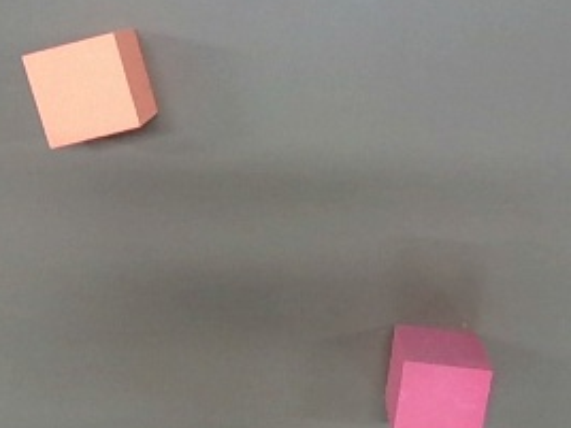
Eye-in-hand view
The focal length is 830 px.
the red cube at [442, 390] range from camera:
55 centimetres
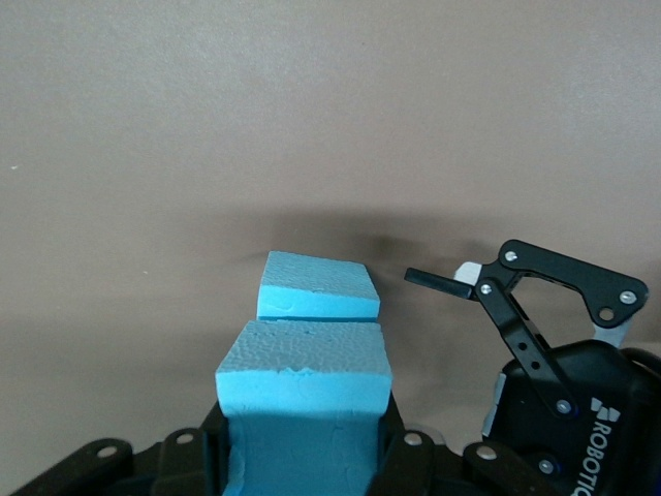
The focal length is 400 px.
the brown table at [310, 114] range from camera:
22 centimetres
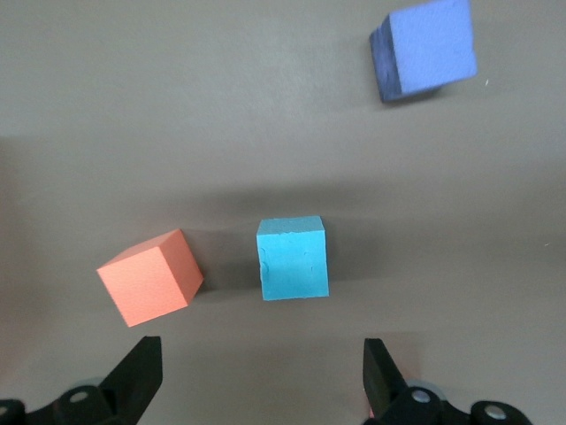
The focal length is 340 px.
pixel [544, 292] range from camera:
37 centimetres
